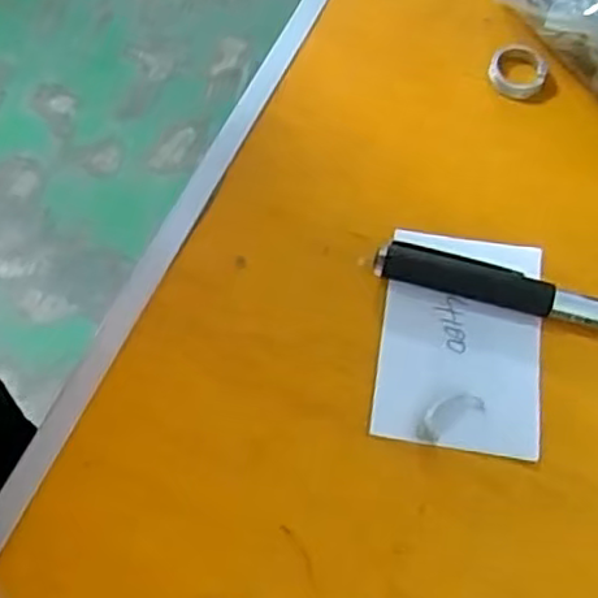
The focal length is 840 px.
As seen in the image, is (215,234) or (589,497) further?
(215,234)

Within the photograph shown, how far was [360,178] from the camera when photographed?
301mm

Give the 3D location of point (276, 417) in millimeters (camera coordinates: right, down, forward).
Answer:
(-7, 37, 268)

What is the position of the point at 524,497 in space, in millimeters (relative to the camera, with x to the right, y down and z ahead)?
(68, 60, 255)

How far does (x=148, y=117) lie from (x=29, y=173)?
0.177m

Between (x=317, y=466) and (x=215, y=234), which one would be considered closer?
(x=317, y=466)

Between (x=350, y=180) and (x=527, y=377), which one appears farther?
(x=350, y=180)

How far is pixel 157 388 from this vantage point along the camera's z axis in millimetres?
271

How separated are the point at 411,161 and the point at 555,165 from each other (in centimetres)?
5.2

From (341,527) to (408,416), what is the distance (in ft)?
0.128

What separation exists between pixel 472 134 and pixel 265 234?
0.278 feet

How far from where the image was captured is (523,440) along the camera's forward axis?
0.260m

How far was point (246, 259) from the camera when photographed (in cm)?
28.9

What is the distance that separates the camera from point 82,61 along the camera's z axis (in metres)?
1.233

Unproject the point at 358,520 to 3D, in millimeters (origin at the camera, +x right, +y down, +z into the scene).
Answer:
(18, 66, 256)

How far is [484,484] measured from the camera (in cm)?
25.8

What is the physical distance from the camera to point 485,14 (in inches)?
12.64

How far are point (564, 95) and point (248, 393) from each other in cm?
16.1

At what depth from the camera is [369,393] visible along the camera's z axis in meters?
0.269

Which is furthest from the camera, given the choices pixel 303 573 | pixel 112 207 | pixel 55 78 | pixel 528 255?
pixel 55 78

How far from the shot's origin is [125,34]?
1.265m

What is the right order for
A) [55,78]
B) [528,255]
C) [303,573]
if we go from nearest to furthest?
1. [303,573]
2. [528,255]
3. [55,78]

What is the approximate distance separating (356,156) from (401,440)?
0.349 feet
